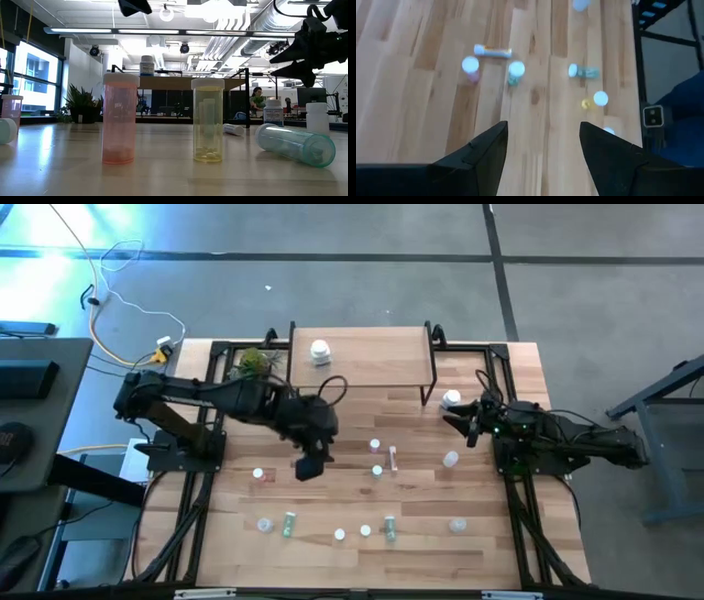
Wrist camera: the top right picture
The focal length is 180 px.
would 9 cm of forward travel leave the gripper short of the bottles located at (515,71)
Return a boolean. true
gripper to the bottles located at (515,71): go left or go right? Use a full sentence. To line up with the bottles located at (515,71), the gripper must shift left.
